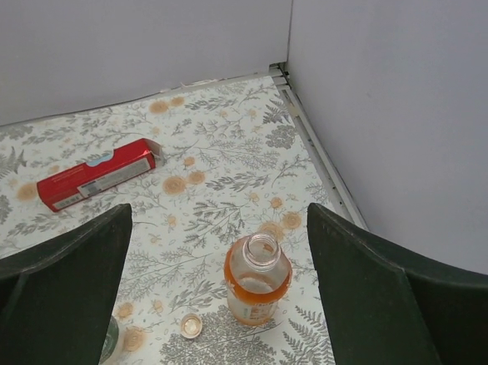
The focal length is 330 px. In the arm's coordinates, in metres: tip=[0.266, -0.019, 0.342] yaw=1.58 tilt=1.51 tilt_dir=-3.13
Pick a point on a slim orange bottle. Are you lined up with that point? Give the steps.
Slim orange bottle: pixel (257, 268)
Going straight down, the gripper lands at: (239, 338)
Error right in the picture ≈ 0.021 m
Error up in the picture ≈ 0.025 m
Picture right, in the arm's axes = (cos(yaw), sin(yaw)) = (cos(1.58), sin(1.58)) = (-0.009, 1.000)
Picture up, in the arm's axes = (-sin(yaw), cos(yaw)) = (-1.000, -0.009)
Move = error right × picture right + error up × picture up = 0.021 × (-0.009, 1.000) + 0.025 × (-1.000, -0.009) = (-0.025, 0.021) m
Goal = tip + move = (0.266, -0.019) + (-0.025, 0.021) = (0.241, 0.002) m
Distance to move = √((-0.025)² + 0.021²) = 0.033 m
Lined up (within 0.02 m)? 0.033 ≥ 0.02, so no
